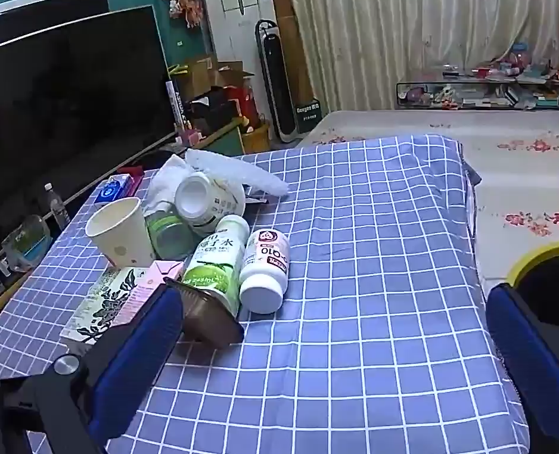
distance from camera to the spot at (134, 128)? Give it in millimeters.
Approx. 1943 mm
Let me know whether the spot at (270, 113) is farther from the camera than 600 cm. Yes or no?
No
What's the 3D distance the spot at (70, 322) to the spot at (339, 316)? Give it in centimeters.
Approx. 28.4 cm
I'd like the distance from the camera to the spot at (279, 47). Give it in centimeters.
Approx. 234.5 cm
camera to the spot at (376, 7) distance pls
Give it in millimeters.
Approx. 2379 mm
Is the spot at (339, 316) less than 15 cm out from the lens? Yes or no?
No
